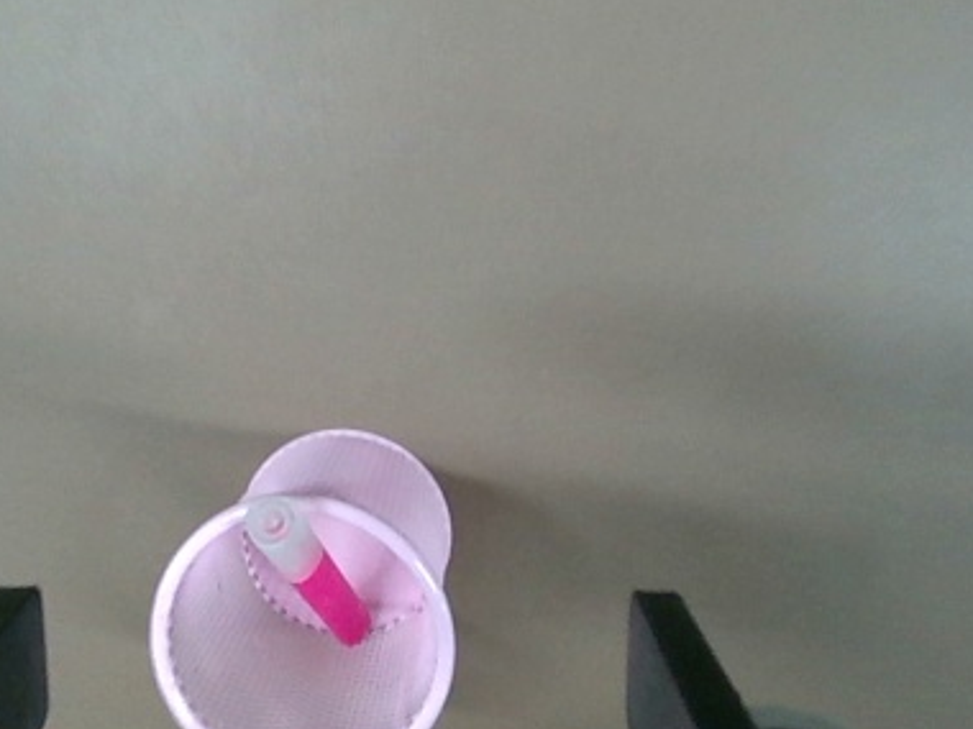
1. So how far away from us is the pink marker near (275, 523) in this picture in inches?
11.0
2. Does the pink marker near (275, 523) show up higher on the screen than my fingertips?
yes
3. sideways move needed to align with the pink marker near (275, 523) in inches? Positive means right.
-1.0
